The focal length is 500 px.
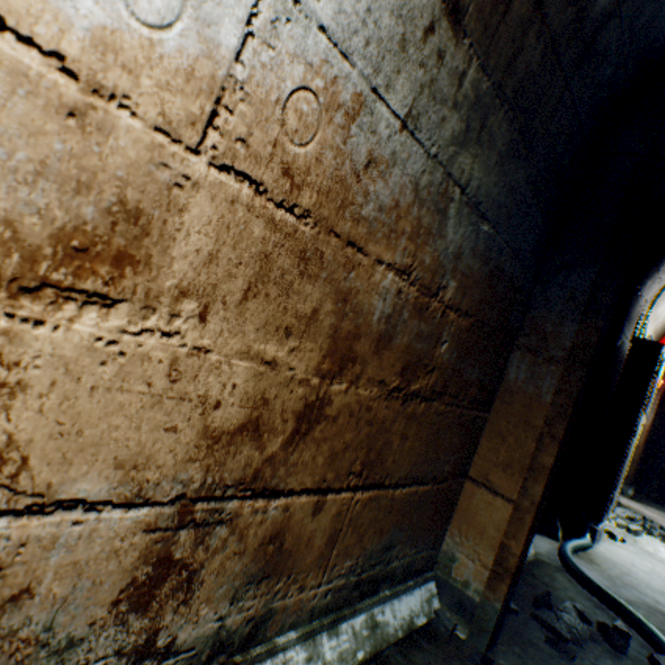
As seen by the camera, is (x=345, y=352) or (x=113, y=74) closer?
(x=113, y=74)

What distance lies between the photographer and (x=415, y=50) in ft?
3.86

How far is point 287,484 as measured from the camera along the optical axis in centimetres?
132

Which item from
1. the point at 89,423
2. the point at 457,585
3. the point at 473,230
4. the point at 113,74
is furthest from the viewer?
the point at 457,585

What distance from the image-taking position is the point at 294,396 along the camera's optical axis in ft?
4.04

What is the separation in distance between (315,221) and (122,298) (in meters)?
0.47

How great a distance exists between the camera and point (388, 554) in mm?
2016

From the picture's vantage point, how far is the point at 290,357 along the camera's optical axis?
117 cm

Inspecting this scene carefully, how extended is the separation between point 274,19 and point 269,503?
1.08 meters

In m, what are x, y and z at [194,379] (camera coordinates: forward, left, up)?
(0.96, 0.27, -0.09)

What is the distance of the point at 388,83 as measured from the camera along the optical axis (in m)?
1.14

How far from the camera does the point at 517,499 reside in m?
2.33

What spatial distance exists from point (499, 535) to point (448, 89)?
189 cm

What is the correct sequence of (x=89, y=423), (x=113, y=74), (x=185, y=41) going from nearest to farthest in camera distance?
(x=113, y=74) → (x=185, y=41) → (x=89, y=423)

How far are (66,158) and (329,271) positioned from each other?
0.66 meters

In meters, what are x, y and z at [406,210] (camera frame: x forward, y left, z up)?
(1.37, -0.20, 0.34)

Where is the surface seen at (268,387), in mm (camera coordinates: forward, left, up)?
(1140, 149, -119)

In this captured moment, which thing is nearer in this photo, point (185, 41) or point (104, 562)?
point (185, 41)

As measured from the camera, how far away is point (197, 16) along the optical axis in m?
0.72

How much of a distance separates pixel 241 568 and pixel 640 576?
4679mm

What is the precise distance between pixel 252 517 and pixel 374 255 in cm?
72

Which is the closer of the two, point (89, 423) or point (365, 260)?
point (89, 423)

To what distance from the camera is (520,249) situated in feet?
7.08
